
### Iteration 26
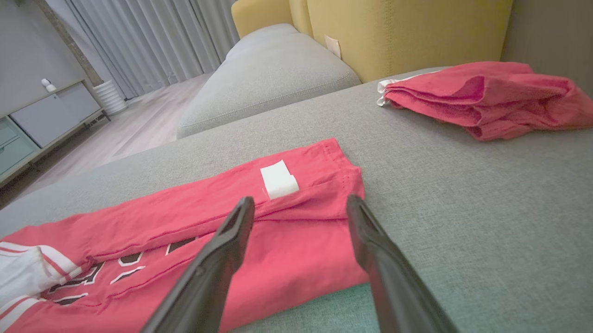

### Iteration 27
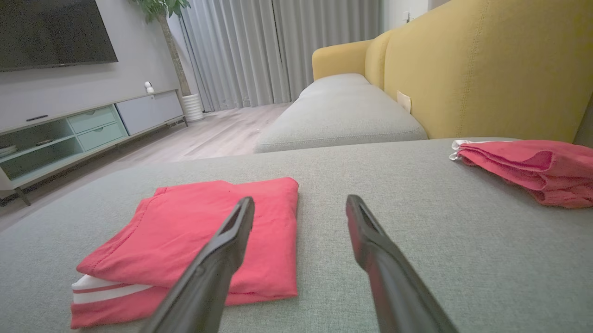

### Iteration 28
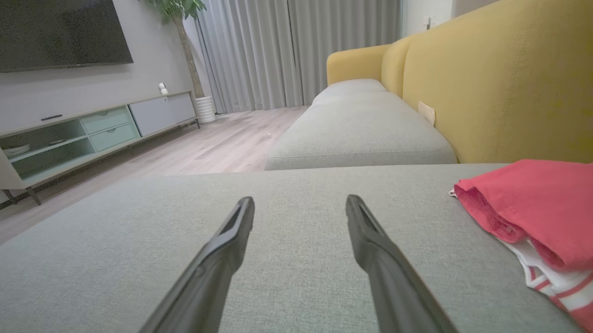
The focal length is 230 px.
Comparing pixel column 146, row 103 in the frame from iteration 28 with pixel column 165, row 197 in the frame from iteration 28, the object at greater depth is pixel column 146, row 103 in the frame from iteration 28.
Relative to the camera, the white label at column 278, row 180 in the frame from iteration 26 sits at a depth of 19.9 centimeters.
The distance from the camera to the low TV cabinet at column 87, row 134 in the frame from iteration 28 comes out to 177.0 centimeters.
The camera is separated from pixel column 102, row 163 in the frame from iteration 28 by 218.3 centimeters.
